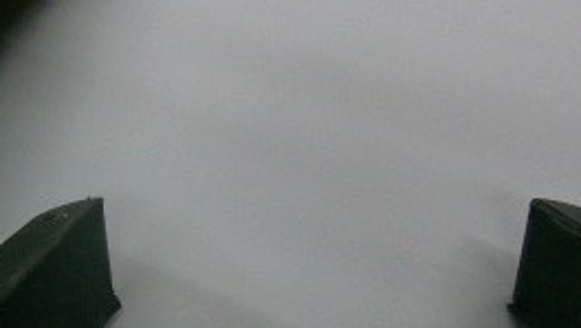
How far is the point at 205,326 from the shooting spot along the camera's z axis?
0.11m

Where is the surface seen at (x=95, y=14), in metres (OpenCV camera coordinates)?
(-0.064, -0.049, 0.159)

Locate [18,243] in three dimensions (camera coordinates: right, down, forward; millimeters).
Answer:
(-43, 13, 73)

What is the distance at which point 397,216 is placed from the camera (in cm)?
12.4

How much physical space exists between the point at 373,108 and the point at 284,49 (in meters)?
0.03

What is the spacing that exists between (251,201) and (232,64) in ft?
0.15

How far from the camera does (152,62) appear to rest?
0.15 metres

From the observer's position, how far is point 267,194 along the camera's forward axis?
0.12 m

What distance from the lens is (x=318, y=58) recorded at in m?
0.15

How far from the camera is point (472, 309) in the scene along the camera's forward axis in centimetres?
11.4

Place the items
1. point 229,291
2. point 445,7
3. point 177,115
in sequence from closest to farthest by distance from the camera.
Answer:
1. point 229,291
2. point 177,115
3. point 445,7

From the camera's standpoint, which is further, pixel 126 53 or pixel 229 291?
pixel 126 53

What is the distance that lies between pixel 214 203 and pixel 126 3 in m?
0.08

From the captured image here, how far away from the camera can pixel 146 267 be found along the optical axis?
11.9 centimetres

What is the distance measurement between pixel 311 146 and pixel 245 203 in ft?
0.08

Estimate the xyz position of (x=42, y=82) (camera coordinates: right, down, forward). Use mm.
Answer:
(-76, -25, 145)

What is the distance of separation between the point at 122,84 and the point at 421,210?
0.309 feet

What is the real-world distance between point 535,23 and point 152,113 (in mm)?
121

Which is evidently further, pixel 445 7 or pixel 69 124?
pixel 445 7

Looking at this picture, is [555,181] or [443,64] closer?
[555,181]

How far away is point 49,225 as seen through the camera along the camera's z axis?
0.260ft

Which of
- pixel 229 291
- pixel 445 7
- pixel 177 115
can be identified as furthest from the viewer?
pixel 445 7

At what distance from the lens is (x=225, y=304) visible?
0.12 metres
